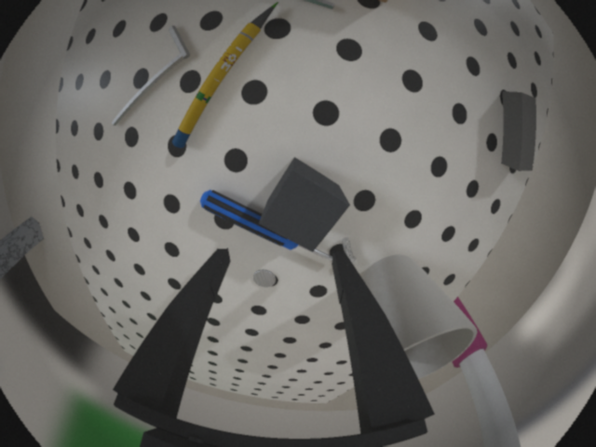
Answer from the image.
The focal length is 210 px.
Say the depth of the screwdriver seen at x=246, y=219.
About 136 mm.
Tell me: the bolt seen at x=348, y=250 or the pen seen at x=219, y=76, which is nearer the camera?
The pen.
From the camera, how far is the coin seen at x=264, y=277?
About 176 mm.
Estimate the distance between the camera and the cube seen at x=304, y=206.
About 108 mm.
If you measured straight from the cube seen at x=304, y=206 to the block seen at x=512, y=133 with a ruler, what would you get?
About 189 mm.
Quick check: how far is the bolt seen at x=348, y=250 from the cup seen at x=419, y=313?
About 71 mm.
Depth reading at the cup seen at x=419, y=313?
About 102 mm.
